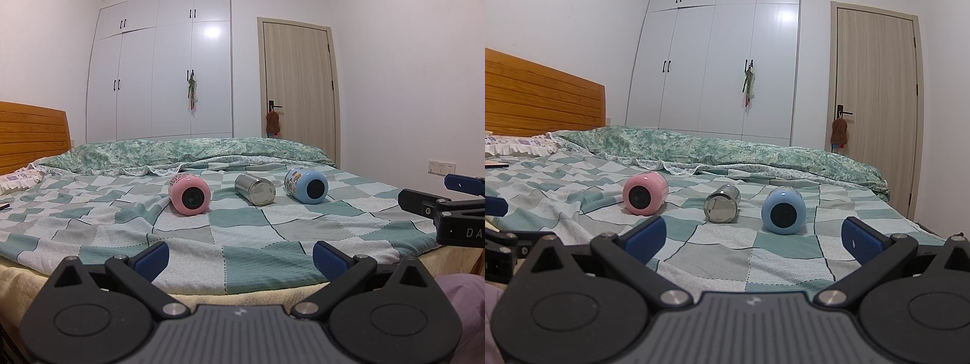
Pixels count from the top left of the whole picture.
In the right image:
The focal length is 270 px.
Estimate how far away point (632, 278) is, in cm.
6.3
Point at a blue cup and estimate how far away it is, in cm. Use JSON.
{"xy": [783, 210], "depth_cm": 46.4}
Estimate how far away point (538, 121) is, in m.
1.404
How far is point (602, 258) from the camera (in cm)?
7.1
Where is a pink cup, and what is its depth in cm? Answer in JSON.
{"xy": [644, 194], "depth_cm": 48.0}
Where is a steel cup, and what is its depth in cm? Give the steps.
Pixel: (722, 204)
Edge pixels: (706, 199), (738, 207)
Apparent size = √((738 - 706)² + (207 - 199)²) = 33 px
Real size ≈ 6.3 cm
Depth = focal length · real size / apparent size = 270 · 6.3 / 33 = 51.5 cm
